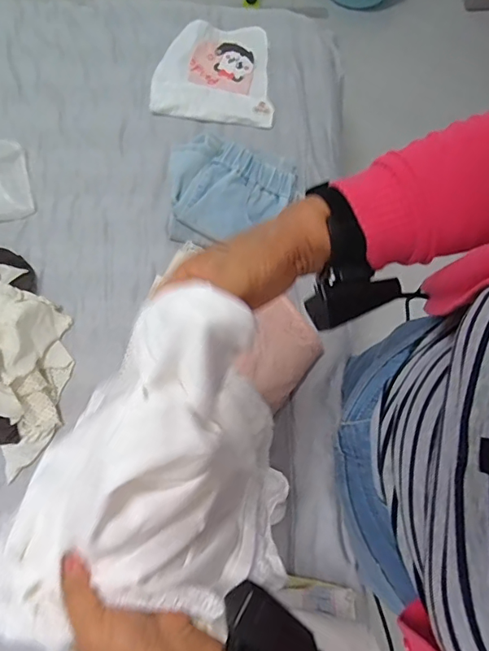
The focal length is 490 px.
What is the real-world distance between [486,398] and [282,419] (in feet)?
1.85

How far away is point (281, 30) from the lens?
933mm

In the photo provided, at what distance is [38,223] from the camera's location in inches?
32.52

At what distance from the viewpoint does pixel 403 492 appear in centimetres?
35.8

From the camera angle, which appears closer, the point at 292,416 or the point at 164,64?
the point at 292,416

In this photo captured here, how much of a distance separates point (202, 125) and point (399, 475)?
712mm

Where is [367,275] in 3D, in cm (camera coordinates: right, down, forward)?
(9.4, -3.9, 37.9)

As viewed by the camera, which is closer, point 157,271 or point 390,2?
point 157,271

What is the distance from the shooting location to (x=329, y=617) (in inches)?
27.33

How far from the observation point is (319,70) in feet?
3.02

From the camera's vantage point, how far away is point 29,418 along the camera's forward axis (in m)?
0.72

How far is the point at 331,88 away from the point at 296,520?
0.77 m

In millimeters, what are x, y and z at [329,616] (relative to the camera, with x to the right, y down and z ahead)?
(115, 394, 695)

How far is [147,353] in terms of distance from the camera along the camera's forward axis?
1.043 feet

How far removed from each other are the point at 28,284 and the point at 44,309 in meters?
0.06

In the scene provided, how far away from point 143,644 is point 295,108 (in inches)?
32.91

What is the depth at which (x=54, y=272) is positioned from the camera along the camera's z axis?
2.666 ft

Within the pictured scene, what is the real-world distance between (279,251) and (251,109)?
64.9 centimetres

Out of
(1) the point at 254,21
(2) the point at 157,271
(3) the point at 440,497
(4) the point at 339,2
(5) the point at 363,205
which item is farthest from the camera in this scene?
(4) the point at 339,2

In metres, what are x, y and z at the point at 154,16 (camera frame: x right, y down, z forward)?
(-0.178, -0.612, 0.927)

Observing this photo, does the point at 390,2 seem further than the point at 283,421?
Yes

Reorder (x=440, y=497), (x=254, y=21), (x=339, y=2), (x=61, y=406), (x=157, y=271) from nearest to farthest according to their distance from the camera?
(x=440, y=497)
(x=61, y=406)
(x=157, y=271)
(x=254, y=21)
(x=339, y=2)

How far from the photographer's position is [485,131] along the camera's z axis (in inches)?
13.87
